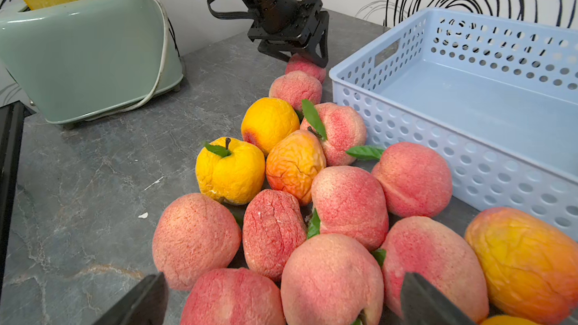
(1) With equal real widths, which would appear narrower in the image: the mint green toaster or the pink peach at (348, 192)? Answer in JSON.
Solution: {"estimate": "the mint green toaster"}
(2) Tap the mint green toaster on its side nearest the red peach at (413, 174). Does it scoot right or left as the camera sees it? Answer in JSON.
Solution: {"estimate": "left"}
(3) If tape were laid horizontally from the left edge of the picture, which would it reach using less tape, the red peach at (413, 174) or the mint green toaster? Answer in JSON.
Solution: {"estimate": "the mint green toaster"}
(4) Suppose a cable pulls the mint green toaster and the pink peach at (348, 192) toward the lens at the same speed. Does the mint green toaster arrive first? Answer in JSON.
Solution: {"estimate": "no"}
